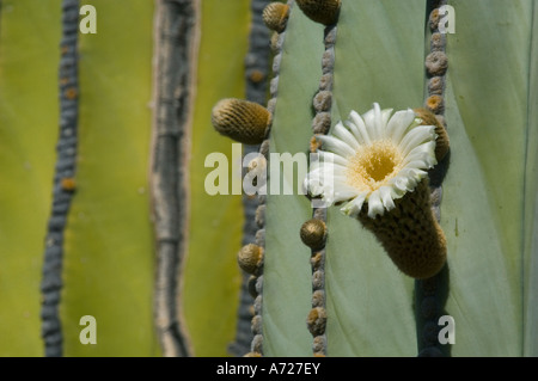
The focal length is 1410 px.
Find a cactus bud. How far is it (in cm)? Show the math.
Pixel: (240, 120)
Opposite edges: (213, 111), (266, 128)
Span in pixels = √((266 - 213)² + (128 - 111)²) = 56 px
Physical span ≈ 3.4 cm
Depth = focal length × physical span / span in pixels = 1410 × 3.4 / 56 = 85.6 cm
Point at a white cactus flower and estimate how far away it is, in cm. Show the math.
Pixel: (372, 160)
Opposite edges: (309, 192), (434, 128)
Span in pixels = √((434 - 309)² + (192 - 128)²) = 140 px
Physical span ≈ 7.3 cm
Depth = focal length × physical span / span in pixels = 1410 × 7.3 / 140 = 73.5 cm
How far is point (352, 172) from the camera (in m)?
0.740
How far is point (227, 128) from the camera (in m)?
0.886
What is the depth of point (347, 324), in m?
0.809
